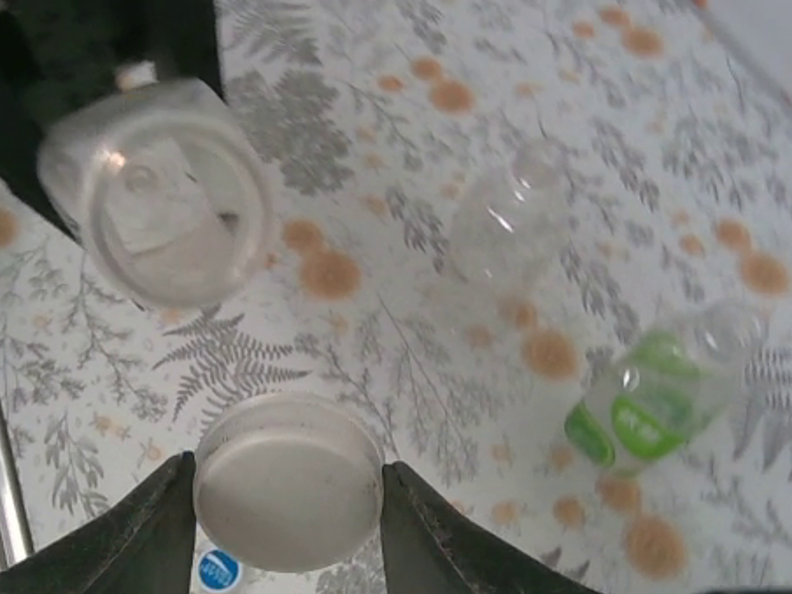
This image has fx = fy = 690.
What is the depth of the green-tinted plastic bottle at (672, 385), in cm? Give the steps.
True span ≈ 5.6 cm
Opposite edges: (636, 344), (706, 424)
Apparent span = sqrt((706 - 636)^2 + (424 - 344)^2) = 106 px
Distance = focal length * true span / apparent span = 690 * 5.6 / 106 = 36.5 cm
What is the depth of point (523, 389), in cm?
48.8
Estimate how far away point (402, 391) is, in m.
0.486
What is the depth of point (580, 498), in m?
0.455
